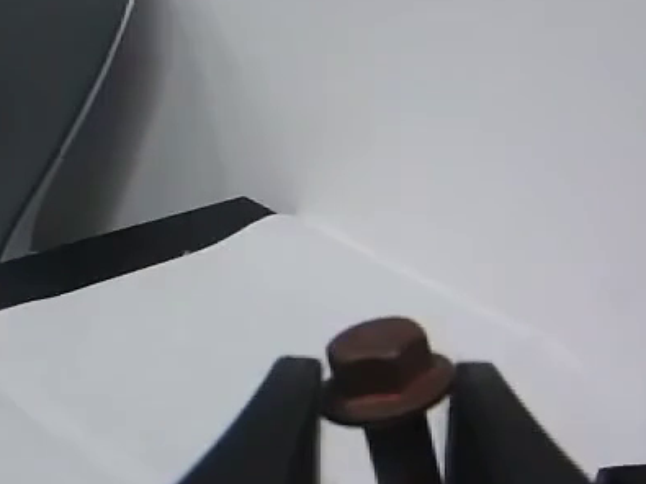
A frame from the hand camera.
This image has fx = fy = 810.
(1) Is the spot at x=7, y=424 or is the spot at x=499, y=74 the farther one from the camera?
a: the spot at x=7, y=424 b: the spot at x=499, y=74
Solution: b
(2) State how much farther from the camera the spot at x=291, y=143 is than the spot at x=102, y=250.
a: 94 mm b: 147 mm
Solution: b
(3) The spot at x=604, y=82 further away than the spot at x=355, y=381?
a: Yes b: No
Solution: a
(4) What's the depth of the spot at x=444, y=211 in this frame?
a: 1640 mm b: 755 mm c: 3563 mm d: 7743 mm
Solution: b
